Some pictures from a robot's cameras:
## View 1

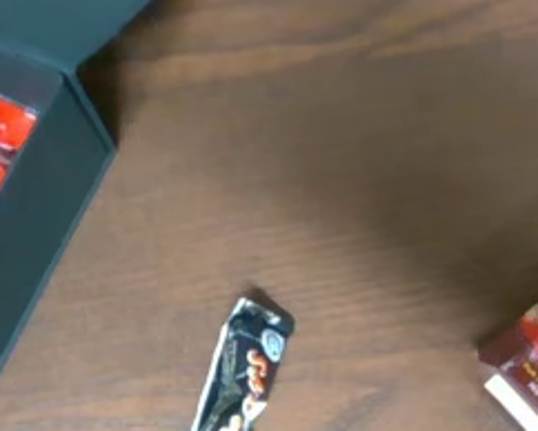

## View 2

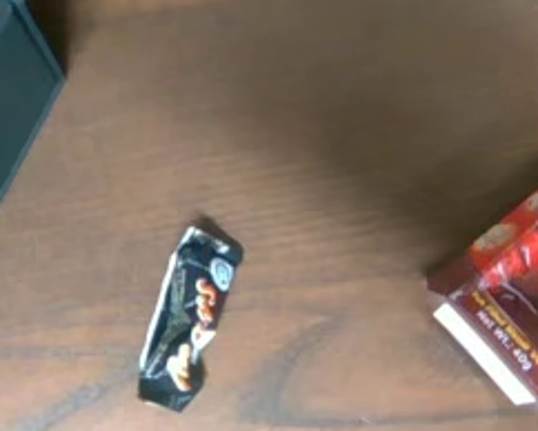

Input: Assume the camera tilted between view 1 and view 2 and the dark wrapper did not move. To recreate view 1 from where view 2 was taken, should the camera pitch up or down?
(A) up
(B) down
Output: A
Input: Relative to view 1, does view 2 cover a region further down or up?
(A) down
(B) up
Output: A
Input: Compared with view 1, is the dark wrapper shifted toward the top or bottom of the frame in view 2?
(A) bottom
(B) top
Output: B
